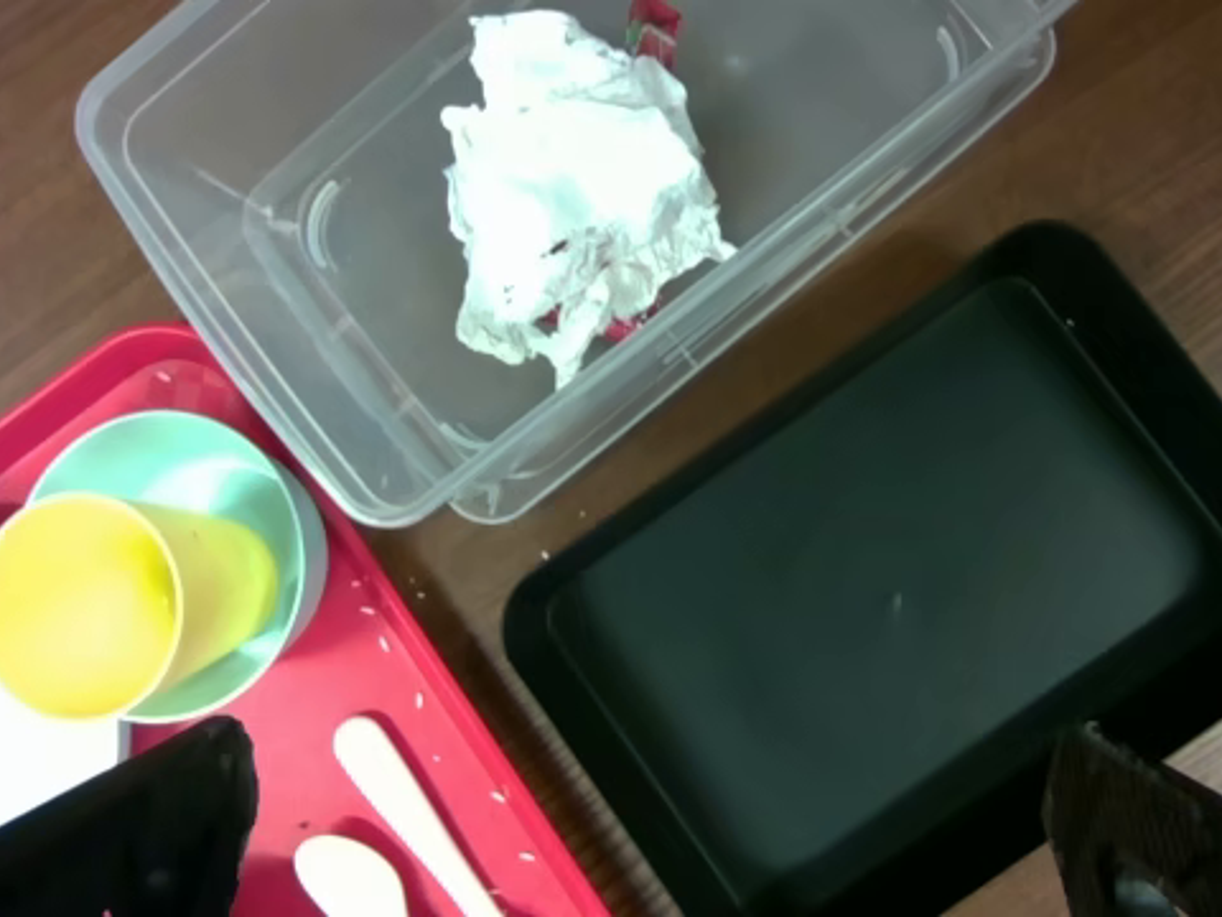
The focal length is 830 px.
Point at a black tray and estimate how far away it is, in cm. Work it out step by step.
Position in the image: (994, 548)
Opposite edges: (626, 825), (1220, 402)
Apparent size = √((1220 - 626)² + (825 - 402)²) = 729 px
Actual size ≈ 27.7 cm
Depth = focal length × actual size / apparent size = 830 × 27.7 / 729 = 31.5 cm
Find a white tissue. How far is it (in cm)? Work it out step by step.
Position in the image: (581, 192)
Opposite edges: (450, 205), (712, 186)
Apparent size = √((712 - 450)² + (205 - 186)²) = 263 px
Actual size ≈ 10.2 cm
Depth = focal length × actual size / apparent size = 830 × 10.2 / 263 = 32.2 cm
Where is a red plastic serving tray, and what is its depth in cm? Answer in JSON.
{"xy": [360, 666], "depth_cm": 35.6}
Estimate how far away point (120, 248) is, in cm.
37.9
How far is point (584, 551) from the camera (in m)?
0.339
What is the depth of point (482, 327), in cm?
33.9
